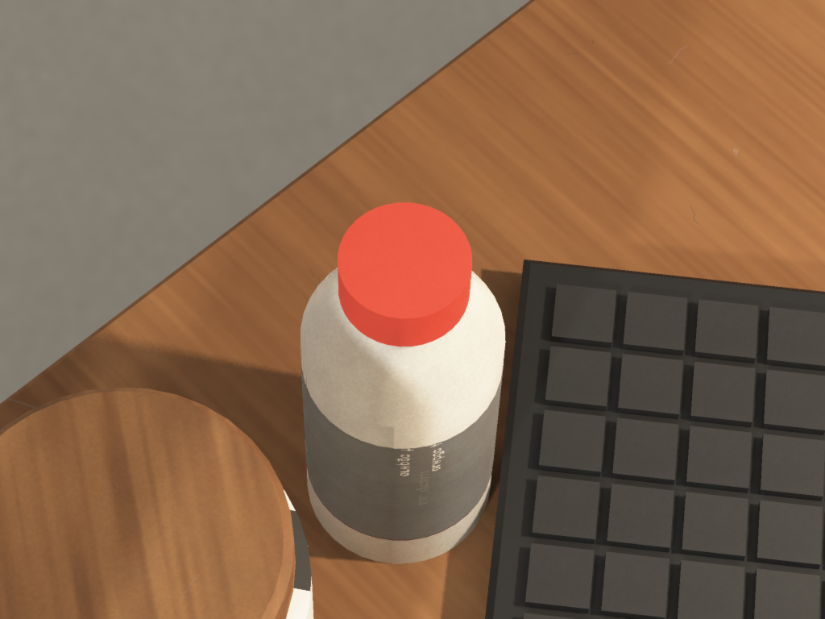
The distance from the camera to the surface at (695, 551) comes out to 62 cm.
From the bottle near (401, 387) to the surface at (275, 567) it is 8 cm.
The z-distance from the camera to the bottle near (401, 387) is 55 cm.
